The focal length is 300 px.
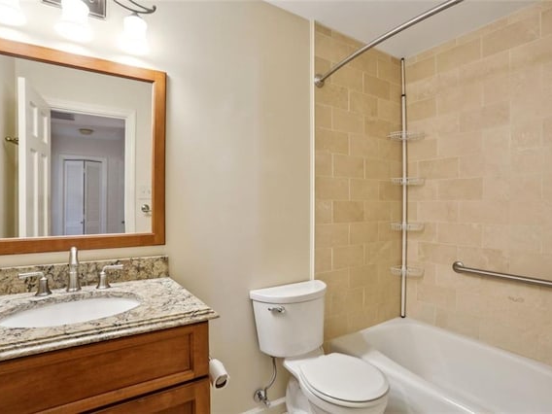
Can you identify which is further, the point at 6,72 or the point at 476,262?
the point at 476,262

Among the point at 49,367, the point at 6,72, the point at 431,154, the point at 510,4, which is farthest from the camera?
the point at 431,154

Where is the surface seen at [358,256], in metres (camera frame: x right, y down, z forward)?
(0.58, 0.34, 2.10)

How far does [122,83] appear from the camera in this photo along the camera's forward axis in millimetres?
1347

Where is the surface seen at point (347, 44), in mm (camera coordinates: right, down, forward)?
(489, -1114, 2045)

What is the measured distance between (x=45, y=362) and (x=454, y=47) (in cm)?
270

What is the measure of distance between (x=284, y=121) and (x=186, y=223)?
0.82m

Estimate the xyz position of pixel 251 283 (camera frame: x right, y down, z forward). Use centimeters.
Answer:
(-14, 43, 167)

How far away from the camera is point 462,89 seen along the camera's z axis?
2.03 meters

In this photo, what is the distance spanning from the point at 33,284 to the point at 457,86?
8.57ft

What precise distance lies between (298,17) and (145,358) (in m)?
1.94

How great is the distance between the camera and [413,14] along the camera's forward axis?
183cm

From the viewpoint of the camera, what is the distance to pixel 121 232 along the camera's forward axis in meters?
1.34

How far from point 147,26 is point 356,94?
135 cm

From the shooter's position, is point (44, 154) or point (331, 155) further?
point (331, 155)

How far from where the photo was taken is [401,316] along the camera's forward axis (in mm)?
2360

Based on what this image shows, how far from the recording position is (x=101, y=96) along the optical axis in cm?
132

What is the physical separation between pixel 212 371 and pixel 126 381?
0.96 feet

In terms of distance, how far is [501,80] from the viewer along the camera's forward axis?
184 cm

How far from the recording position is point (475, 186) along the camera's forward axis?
1958 mm

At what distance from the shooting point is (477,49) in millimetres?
1950

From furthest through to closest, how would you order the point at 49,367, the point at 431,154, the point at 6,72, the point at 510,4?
the point at 431,154 → the point at 510,4 → the point at 6,72 → the point at 49,367

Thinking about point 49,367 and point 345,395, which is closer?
point 49,367
